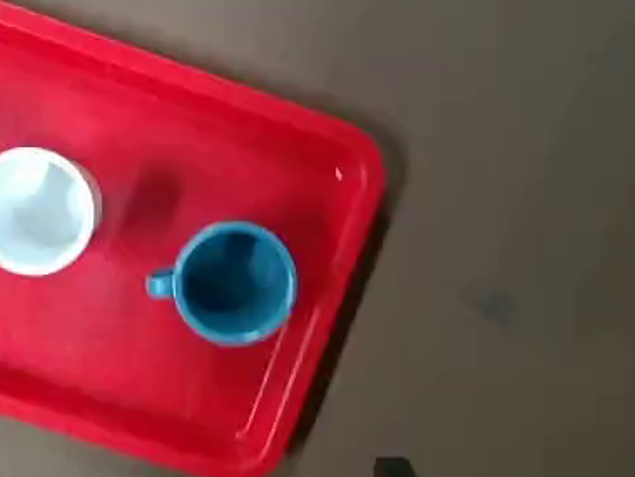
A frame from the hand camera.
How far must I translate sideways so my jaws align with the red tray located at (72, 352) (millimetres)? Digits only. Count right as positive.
-103
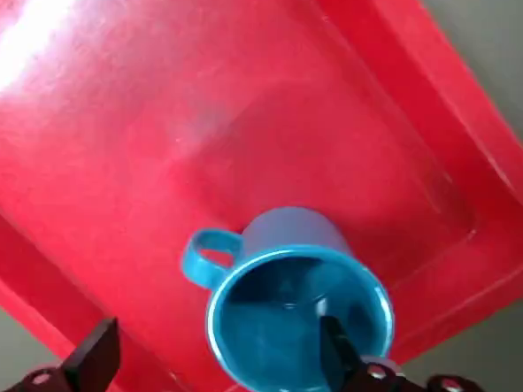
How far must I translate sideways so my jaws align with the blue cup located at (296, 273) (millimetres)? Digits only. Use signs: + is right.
+41
